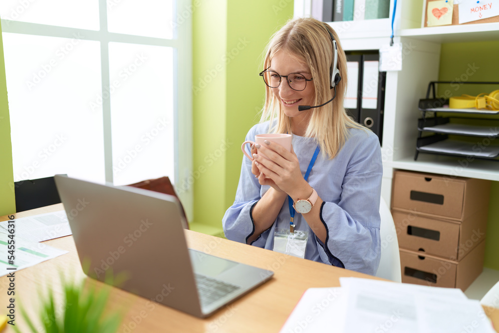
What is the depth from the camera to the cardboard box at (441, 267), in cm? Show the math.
Opposite edges: (401, 272), (483, 265)
Physical span parallel to the image plane ≈ 37.9 cm
Apparent span = √((483 − 401)² + (272 − 265)²) = 82 px
Focal length ≈ 400 px
Distance from the camera = focal length × physical span / apparent span = 400 × 37.9 / 82 = 184.9 cm
